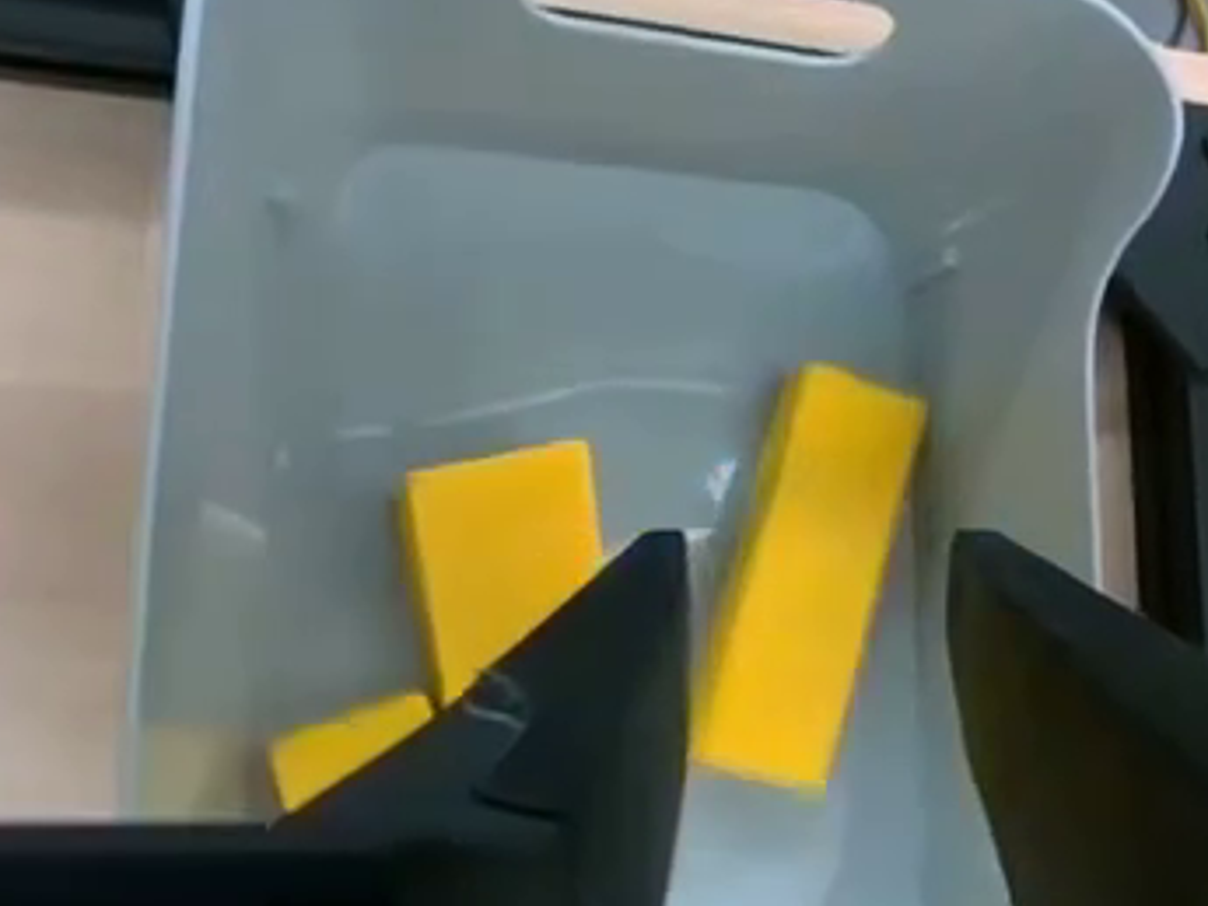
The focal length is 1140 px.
(1) Would the yellow block located at column 849, row 421 go between two walls 2 inches apart? Write 1 for yes and 0 for no.
Solution: 1
(2) How long is the yellow block located at column 849, row 421 from one end to the other?
Solution: 2.9 inches
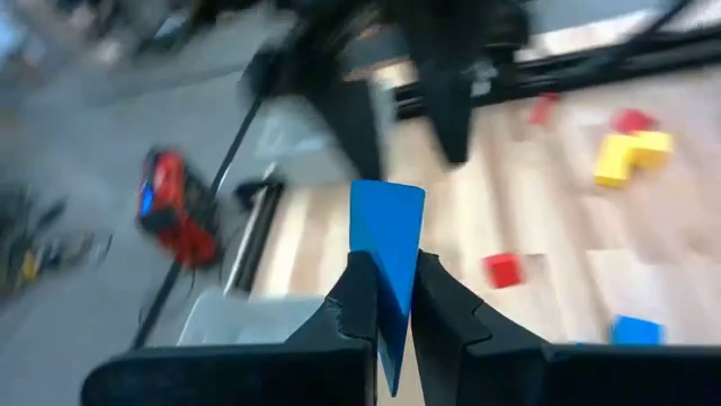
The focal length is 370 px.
(3) Would the red block located at column 501, row 264 go between two walls 2 inches apart? Write 1 for yes and 0 for no.
Solution: 1
